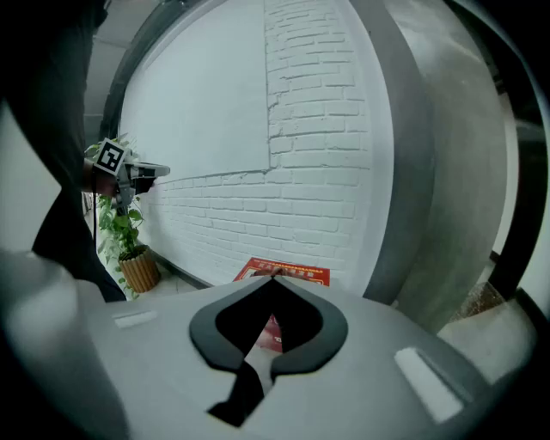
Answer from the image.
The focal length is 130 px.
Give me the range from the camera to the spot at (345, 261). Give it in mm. About 495 mm from the camera.
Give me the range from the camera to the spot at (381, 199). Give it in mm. About 393 mm from the camera.
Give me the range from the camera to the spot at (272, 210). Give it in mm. About 547 mm from the camera.
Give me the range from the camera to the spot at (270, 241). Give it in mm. About 593 mm from the camera.
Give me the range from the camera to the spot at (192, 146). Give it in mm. About 599 mm from the camera.
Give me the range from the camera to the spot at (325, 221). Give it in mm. About 486 mm from the camera.
